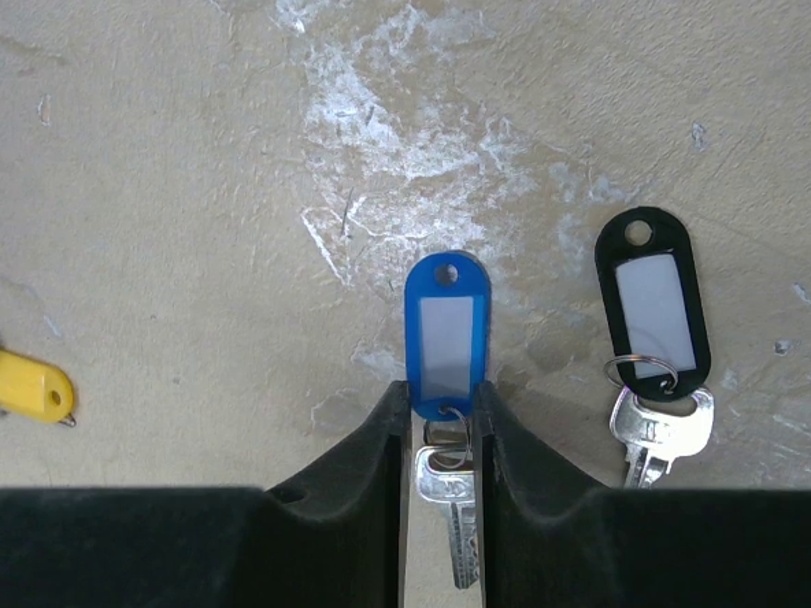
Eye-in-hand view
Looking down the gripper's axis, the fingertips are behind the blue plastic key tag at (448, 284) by 2.1 centimetres.
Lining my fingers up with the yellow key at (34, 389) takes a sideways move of 15.2 centimetres left.
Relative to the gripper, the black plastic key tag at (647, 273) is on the right.
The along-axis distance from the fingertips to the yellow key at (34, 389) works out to 2.7 centimetres.
